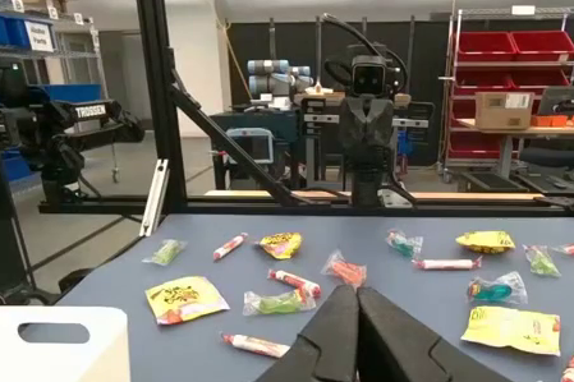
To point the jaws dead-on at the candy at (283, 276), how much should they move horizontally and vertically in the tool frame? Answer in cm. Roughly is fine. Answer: 6 cm to the left / 18 cm down
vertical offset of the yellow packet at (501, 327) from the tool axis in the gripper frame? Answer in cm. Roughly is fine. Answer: 17 cm down
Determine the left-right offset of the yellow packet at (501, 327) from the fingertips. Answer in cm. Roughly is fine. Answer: 17 cm to the right
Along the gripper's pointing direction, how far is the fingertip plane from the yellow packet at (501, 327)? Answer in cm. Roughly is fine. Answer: 25 cm
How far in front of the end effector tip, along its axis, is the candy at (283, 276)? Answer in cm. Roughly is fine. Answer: 37 cm
